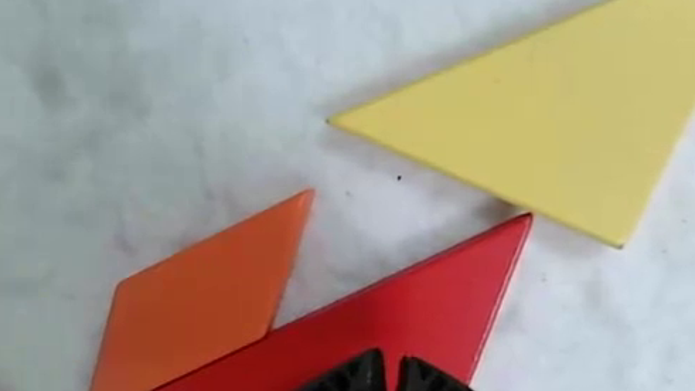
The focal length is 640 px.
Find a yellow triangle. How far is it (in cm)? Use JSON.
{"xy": [562, 121], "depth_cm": 13.6}
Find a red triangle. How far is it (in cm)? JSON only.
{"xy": [431, 312], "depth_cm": 14.3}
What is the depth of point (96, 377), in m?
0.15
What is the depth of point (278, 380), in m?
0.15
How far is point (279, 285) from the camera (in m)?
0.14
